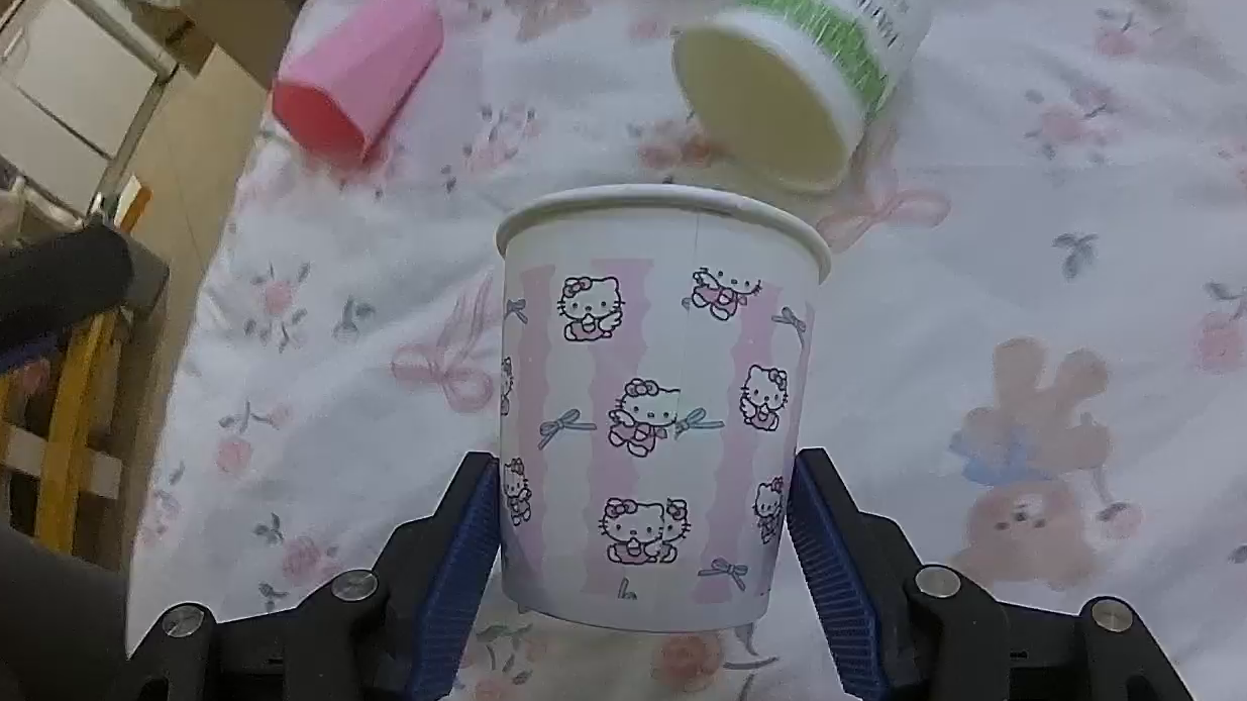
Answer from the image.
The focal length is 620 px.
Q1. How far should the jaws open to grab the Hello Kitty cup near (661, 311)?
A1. 5.3 cm

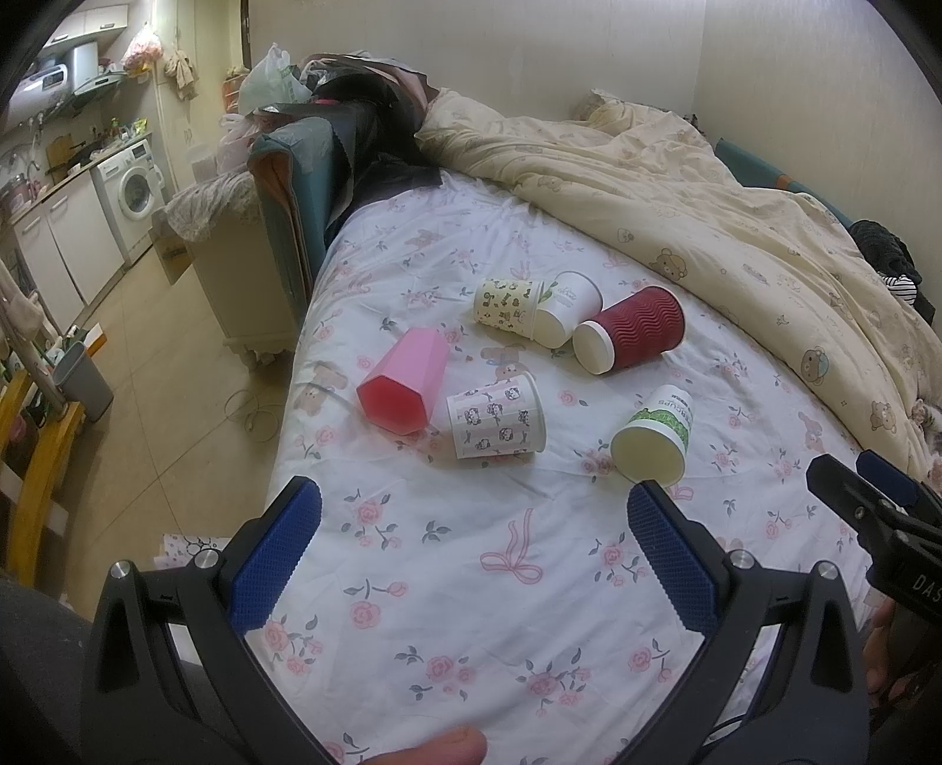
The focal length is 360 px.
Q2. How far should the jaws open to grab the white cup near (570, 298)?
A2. 5.6 cm

